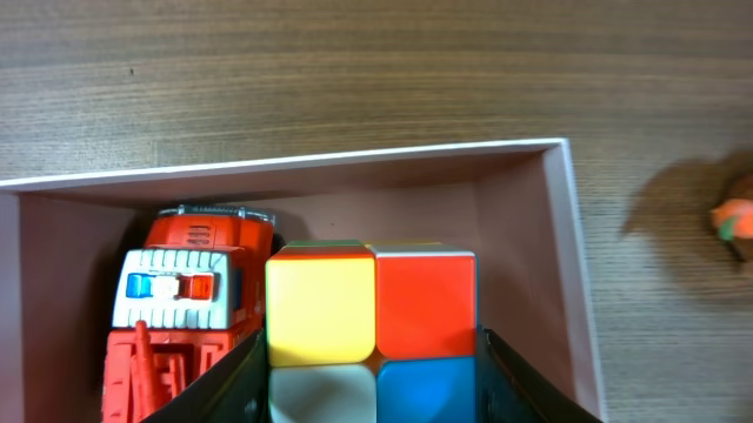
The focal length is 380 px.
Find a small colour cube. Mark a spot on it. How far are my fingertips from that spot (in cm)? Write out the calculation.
Where the fingertips would meet: pixel (372, 347), depth: about 9.5 cm
Small colour cube: pixel (320, 394), depth: about 8.1 cm
Forward = object depth - fingertip depth = 8.1 - 9.5 = -1.4 cm
Right of the fingertips: about -1.1 cm
Down from the fingertips: about 0.5 cm
Straight-line distance = sqrt(forward^2 + right^2 + down^2) = sqrt((-1.4)^2 + (-1.1)^2 + 0.5^2) = 1.8 cm
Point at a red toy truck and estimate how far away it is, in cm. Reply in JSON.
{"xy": [190, 295], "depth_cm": 13.3}
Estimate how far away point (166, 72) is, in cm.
21.2
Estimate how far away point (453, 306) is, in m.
0.09
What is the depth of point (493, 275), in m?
0.21
